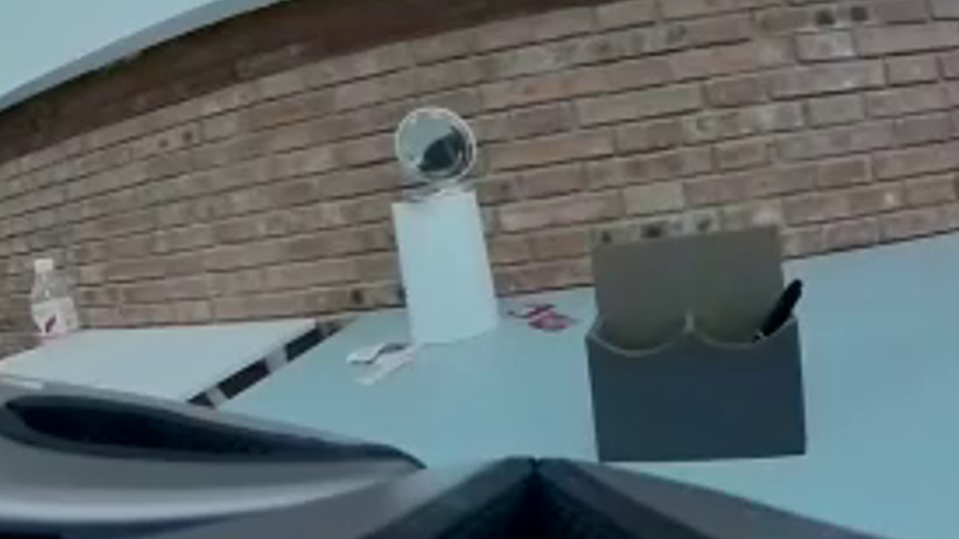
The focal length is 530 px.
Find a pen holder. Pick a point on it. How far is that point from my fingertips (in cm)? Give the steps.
Where the fingertips would meet: at (500, 457), depth ≈ 10.7 cm
Pen holder: at (694, 393), depth ≈ 36.2 cm
Forward = object depth − fingertip depth = 36.2 − 10.7 = 25.5 cm
Right of the fingertips ≈ 12.4 cm
Down from the fingertips ≈ 8.1 cm
Distance = √(forward² + right² + down²) = √(25.5² + 12.4² + 8.1²) = 29.5 cm
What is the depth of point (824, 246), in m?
0.88
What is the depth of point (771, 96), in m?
0.88
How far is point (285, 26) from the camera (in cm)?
99.4
